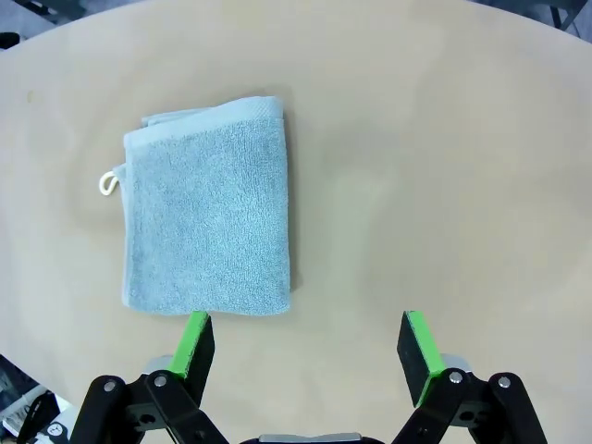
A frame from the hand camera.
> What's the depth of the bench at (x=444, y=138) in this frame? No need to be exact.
26 cm
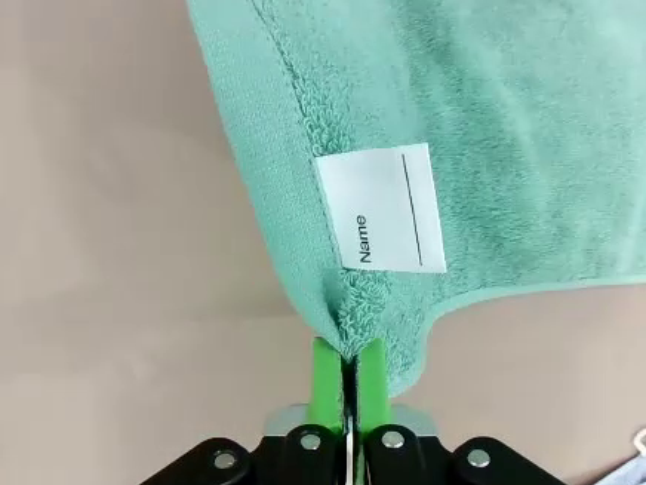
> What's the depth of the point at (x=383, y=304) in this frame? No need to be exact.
15 cm
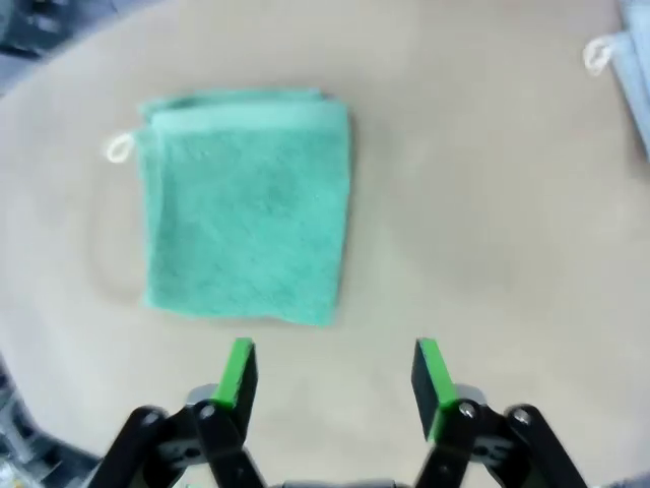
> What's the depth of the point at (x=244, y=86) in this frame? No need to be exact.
27 cm
